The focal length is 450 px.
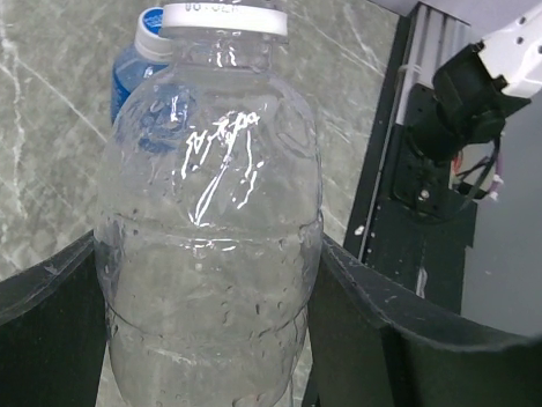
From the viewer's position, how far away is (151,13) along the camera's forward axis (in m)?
0.287

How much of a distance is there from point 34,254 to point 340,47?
1.580 ft

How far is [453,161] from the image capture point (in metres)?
0.600

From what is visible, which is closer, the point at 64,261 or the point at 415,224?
the point at 64,261

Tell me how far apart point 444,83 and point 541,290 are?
0.267m

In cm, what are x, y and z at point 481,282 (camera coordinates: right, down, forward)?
(23.6, 8.9, 53.4)

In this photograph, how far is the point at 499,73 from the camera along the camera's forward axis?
453 mm

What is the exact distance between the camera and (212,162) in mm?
97

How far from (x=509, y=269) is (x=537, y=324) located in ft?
0.208

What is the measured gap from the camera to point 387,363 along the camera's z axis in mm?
71

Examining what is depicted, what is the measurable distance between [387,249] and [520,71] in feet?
0.716

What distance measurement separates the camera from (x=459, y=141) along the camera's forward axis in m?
0.543

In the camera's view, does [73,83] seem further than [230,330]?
Yes

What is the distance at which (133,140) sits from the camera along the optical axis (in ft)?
0.333

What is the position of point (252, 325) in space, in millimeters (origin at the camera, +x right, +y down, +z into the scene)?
(-5, 29, 109)

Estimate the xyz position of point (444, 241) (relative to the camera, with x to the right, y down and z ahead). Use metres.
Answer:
(0.199, 0.043, 0.542)

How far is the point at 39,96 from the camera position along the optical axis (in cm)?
46.2

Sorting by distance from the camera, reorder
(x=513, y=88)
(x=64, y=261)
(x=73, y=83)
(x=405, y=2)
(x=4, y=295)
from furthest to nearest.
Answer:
1. (x=405, y=2)
2. (x=73, y=83)
3. (x=513, y=88)
4. (x=64, y=261)
5. (x=4, y=295)

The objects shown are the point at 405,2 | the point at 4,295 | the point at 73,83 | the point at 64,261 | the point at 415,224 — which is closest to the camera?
the point at 4,295

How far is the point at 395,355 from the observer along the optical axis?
0.223 feet

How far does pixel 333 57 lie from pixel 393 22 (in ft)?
0.497

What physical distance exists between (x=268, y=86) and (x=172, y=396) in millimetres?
80

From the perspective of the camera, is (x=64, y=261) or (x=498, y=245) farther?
(x=498, y=245)
